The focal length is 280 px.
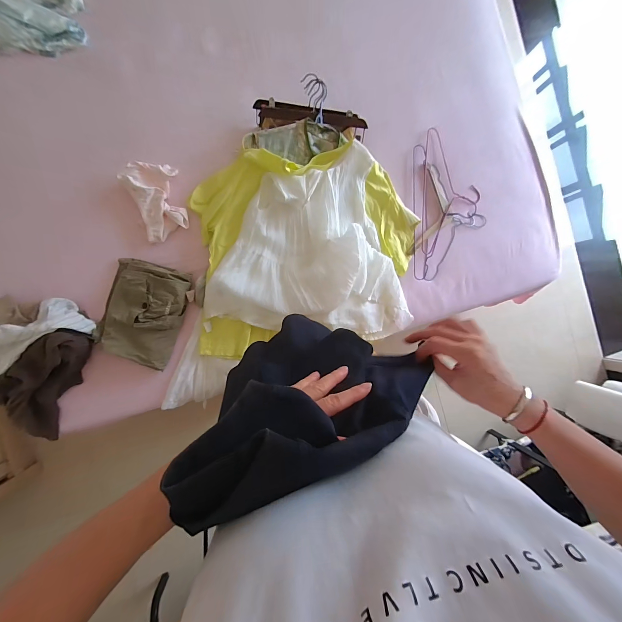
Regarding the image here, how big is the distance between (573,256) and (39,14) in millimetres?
2253

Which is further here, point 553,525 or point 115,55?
point 115,55

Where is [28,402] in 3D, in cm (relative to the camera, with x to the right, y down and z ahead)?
(-75.8, 24.5, 76.4)

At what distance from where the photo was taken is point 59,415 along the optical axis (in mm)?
802

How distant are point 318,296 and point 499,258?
0.637m

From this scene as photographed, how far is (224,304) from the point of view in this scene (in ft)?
2.661

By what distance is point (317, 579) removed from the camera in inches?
6.53

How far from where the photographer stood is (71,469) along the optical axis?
4.187 ft

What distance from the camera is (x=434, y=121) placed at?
0.904 m

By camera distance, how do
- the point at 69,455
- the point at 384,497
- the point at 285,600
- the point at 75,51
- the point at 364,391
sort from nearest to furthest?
the point at 285,600 < the point at 384,497 < the point at 364,391 < the point at 75,51 < the point at 69,455

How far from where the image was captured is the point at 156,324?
78.2 centimetres

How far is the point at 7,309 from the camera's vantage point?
736 millimetres

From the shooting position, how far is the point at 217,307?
815 millimetres

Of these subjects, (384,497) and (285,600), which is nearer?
(285,600)

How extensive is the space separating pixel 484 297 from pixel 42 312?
4.238 feet

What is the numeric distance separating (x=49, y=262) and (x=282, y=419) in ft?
3.515

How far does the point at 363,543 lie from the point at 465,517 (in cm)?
6.5

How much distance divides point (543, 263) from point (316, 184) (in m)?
0.798

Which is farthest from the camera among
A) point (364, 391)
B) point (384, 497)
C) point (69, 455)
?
point (69, 455)

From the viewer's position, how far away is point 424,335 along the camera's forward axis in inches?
15.32

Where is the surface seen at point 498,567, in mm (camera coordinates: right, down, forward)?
(102, 140, 155)

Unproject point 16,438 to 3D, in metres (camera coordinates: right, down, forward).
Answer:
(-1.164, 0.503, 1.122)

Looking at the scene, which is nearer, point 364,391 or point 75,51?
point 364,391
